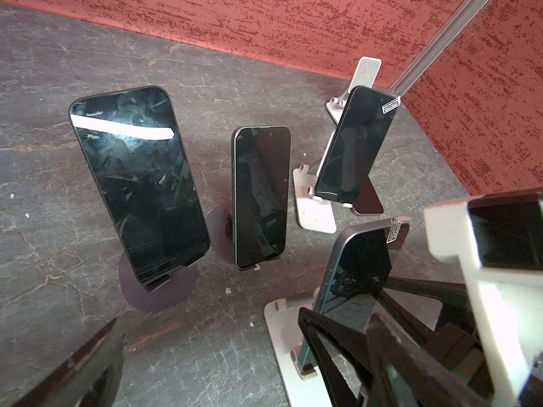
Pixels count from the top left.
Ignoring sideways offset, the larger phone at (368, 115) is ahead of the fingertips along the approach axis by 10 inches.
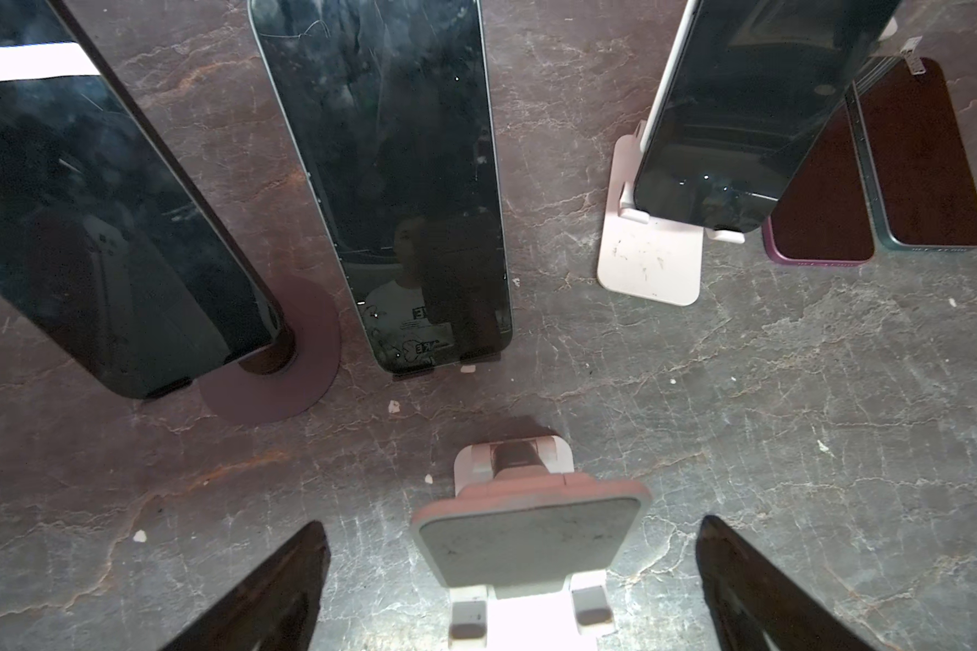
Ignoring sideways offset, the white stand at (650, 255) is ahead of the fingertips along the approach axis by 7 inches.
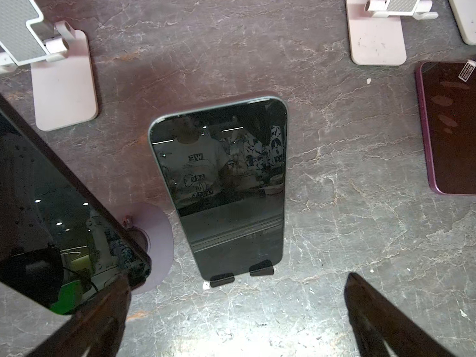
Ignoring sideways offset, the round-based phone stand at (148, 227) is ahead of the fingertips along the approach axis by 4 inches.
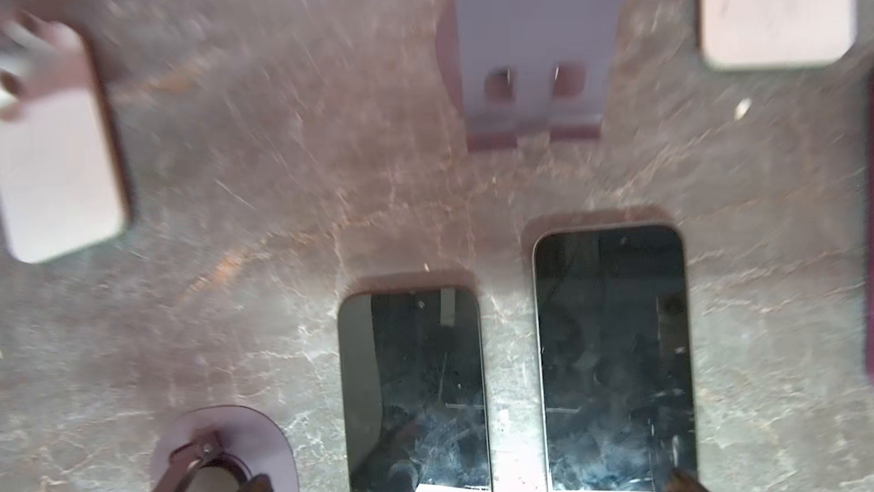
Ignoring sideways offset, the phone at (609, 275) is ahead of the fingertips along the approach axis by 4 inches.
